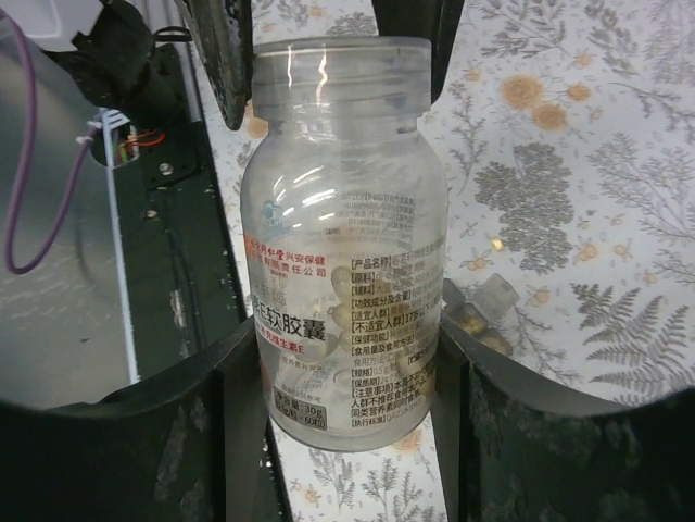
Relative to the camera, pixel <91, 380> is deeper than pixel <384, 380> by 340 millimeters.
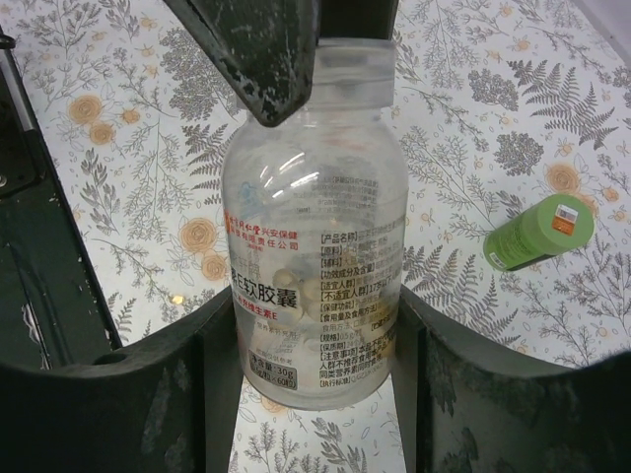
Relative to the camera, pixel <425, 247> is deeper than pixel <231, 392> by 310 millimeters.
